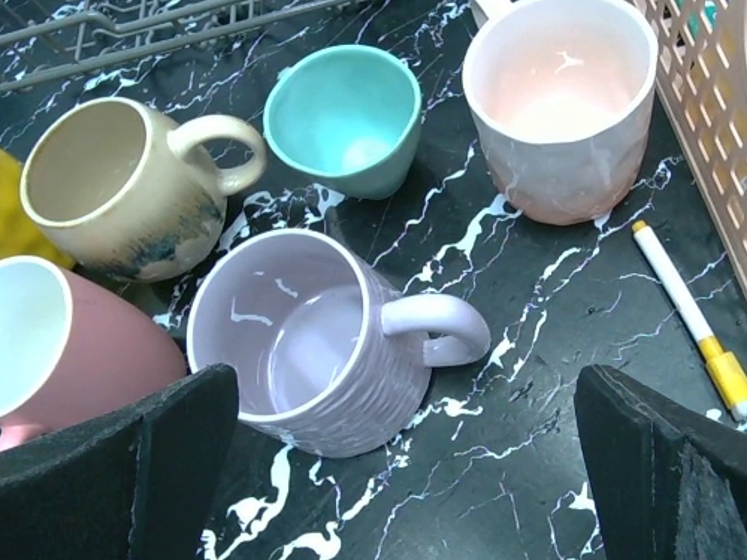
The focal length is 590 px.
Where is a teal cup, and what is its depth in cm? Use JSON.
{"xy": [342, 112], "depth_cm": 36.8}
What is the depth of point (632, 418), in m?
0.110
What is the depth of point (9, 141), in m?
0.482
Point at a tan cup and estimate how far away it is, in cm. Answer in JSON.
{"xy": [136, 176], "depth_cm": 30.7}
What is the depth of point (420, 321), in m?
0.253
